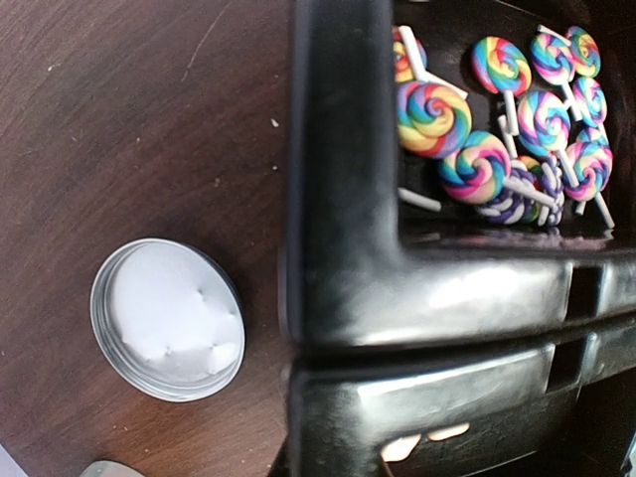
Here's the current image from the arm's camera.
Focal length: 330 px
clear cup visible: no
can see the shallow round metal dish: yes
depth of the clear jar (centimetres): clear jar not visible
